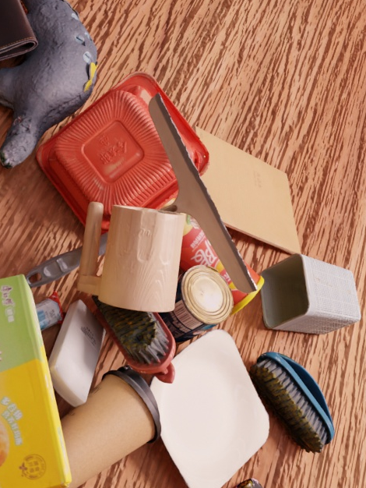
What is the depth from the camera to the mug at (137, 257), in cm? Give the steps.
Edge pixels: (139, 207), (126, 309)
Actual span across the line of sight: about 11.3 cm
Span in the image = sqrt((139 - 126)^2 + (309 - 207)^2) = 103 px
Focal length: about 710 px
Depth = focal length * actual span / span in the image = 710 * 11.3 / 103 = 77.9 cm
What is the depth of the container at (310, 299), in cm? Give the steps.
Edge pixels: (260, 293), (357, 294)
Actual span across the line of sight: about 13.8 cm
Span in the image = sqrt((357 - 260)^2 + (294 - 293)^2) = 97 px
Depth = focal length * actual span / span in the image = 710 * 13.8 / 97 = 101.0 cm
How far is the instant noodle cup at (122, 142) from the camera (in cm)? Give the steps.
Edge pixels: (66, 203), (180, 114)
Actual span across the line of sight: about 18.0 cm
Span in the image = sqrt((180 - 66)^2 + (203 - 114)^2) = 145 px
Depth = focal length * actual span / span in the image = 710 * 18.0 / 145 = 88.1 cm
